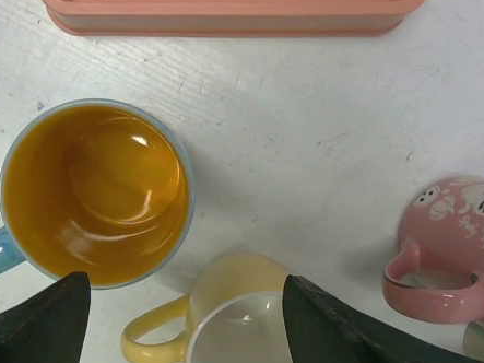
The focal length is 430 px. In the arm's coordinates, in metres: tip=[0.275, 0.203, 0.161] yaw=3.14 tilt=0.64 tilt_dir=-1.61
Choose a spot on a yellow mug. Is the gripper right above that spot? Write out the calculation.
Yellow mug: pixel (246, 339)
Where the gripper would land: (185, 247)
Gap right in the image ≈ 0.044 m
Gap up in the image ≈ -0.094 m
Image right, in the arm's axes = (cos(yaw), sin(yaw)) = (cos(3.14), sin(3.14)) = (-1.000, 0.002)
Image up, in the arm's axes = (-sin(yaw), cos(yaw)) = (-0.002, -1.000)
Move = gap right · image right + gap up · image up = 0.044 · (-1.000, 0.002) + (-0.094) · (-0.002, -1.000) = (-0.044, 0.094) m
Goal = tip + move = (0.275, 0.203) + (-0.044, 0.094) = (0.231, 0.297) m
Length of the move = √((-0.044)² + 0.094²) = 0.104 m
Lined up (within 0.02 m)? 0.104 ≥ 0.02, so no
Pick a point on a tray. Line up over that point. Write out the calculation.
Tray: pixel (229, 0)
Where the gripper would land: (185, 247)
Gap right in the image ≈ 0.028 m
Gap up in the image ≈ 0.128 m
Image right, in the arm's axes = (cos(yaw), sin(yaw)) = (cos(3.14), sin(3.14)) = (-1.000, 0.002)
Image up, in the arm's axes = (-sin(yaw), cos(yaw)) = (-0.002, -1.000)
Move = gap right · image right + gap up · image up = 0.028 · (-1.000, 0.002) + 0.128 · (-0.002, -1.000) = (-0.028, -0.128) m
Goal = tip + move = (0.275, 0.203) + (-0.028, -0.128) = (0.247, 0.075) m
Length of the move = √((-0.028)² + (-0.128)²) = 0.131 m
Lined up to begin with (within 0.02 m)? 0.131 ≥ 0.02, so no
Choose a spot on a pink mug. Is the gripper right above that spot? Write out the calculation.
Pink mug: pixel (470, 246)
Where the gripper would land: (185, 247)
Gap right in the image ≈ 0.156 m
Gap up in the image ≈ -0.010 m
Image right, in the arm's axes = (cos(yaw), sin(yaw)) = (cos(3.14), sin(3.14)) = (-1.000, 0.002)
Image up, in the arm's axes = (-sin(yaw), cos(yaw)) = (-0.002, -1.000)
Move = gap right · image right + gap up · image up = 0.156 · (-1.000, 0.002) + (-0.010) · (-0.002, -1.000) = (-0.156, 0.010) m
Goal = tip + move = (0.275, 0.203) + (-0.156, 0.010) = (0.119, 0.213) m
Length of the move = √((-0.156)² + 0.010²) = 0.156 m
Lined up (within 0.02 m)? 0.156 ≥ 0.02, so no
